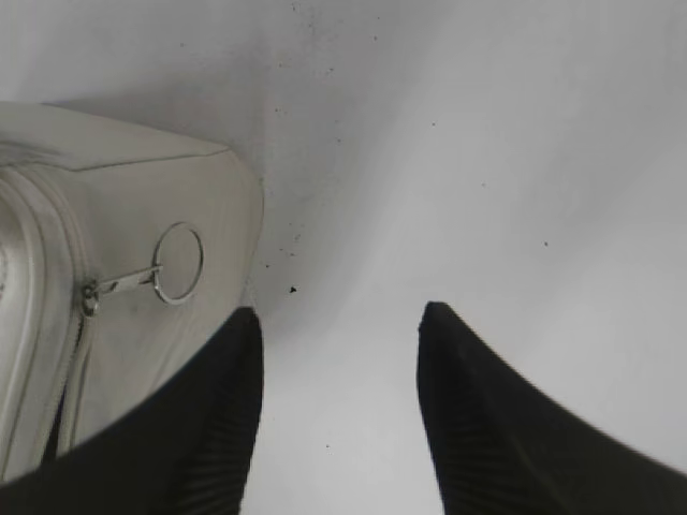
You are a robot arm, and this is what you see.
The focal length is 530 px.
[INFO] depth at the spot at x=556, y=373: 234 mm
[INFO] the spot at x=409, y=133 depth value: 231 mm
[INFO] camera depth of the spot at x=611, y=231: 215 mm
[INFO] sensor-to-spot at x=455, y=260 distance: 237 mm
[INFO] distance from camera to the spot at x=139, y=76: 275 mm
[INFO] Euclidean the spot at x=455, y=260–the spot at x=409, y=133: 60 mm
